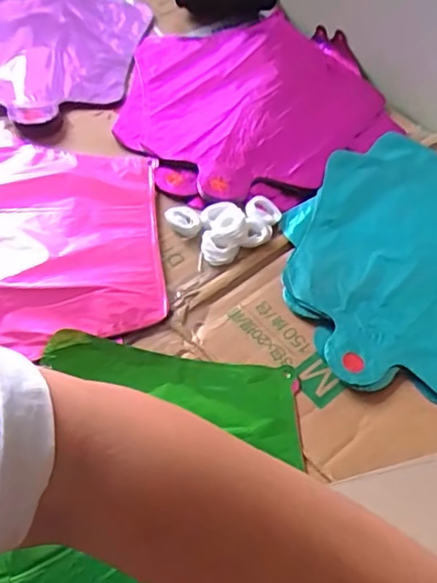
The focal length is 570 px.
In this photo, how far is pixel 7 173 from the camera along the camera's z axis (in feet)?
1.612

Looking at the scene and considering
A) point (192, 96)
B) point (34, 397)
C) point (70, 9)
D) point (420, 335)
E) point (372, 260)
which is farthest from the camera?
point (70, 9)

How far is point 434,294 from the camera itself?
0.441 m

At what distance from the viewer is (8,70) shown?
608mm

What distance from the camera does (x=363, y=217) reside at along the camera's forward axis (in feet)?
1.585

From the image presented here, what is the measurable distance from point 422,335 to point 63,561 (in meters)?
0.288

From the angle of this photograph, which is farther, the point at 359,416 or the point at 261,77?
the point at 261,77

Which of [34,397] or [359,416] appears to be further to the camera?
[359,416]

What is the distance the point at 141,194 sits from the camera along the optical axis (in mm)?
478

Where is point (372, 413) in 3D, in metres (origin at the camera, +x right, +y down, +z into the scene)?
(0.104, 0.082, 0.378)

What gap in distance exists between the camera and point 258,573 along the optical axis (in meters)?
0.214

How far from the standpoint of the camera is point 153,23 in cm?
64.6

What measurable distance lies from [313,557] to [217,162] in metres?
0.362

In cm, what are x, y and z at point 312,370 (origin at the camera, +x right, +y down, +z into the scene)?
(6.5, 5.6, 39.5)

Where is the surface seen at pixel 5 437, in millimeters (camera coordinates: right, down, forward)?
(-70, 48, 181)

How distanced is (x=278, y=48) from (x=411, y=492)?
1.587 feet

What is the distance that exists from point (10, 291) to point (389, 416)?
28.1 cm

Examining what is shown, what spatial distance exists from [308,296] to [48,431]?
0.270 meters

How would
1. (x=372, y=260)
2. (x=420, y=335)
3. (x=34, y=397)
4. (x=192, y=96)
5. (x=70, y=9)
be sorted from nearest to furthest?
(x=34, y=397)
(x=420, y=335)
(x=372, y=260)
(x=192, y=96)
(x=70, y=9)

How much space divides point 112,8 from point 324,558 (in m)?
0.650

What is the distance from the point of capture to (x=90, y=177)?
1.603 ft

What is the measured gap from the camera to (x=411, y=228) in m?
0.481

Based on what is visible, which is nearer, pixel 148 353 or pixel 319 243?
pixel 148 353
